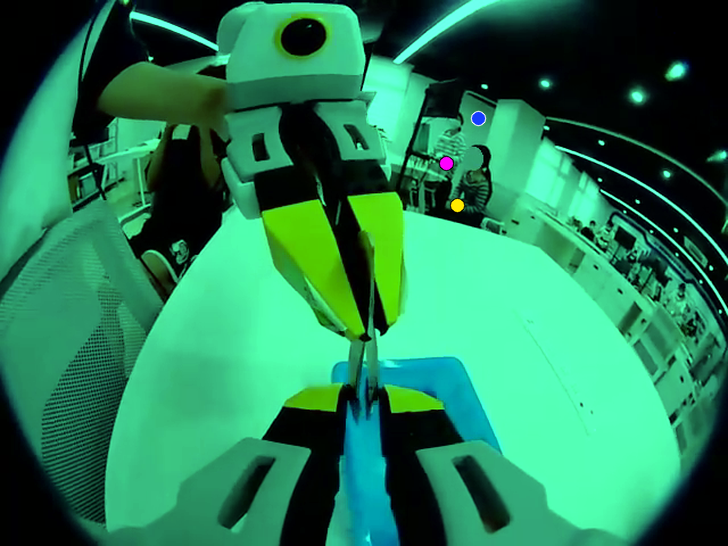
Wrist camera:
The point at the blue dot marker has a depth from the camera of 11.3 feet.
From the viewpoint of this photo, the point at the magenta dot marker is 5.9 feet away.
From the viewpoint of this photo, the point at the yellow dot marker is 6.6 feet away.
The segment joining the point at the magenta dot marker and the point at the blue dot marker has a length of 9.8 feet.
